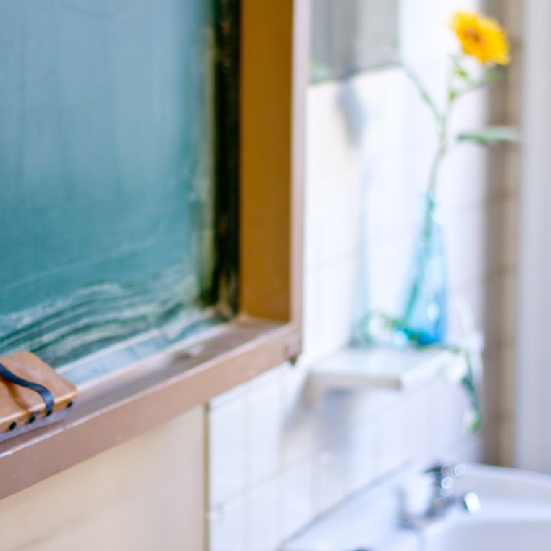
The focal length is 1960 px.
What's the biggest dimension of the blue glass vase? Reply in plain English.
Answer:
Maybe 0.6 feet.
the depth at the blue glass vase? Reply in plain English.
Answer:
7.4 feet, roughly.
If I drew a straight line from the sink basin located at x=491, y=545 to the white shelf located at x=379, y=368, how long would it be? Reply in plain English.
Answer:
Around 1.0 feet, point to point.
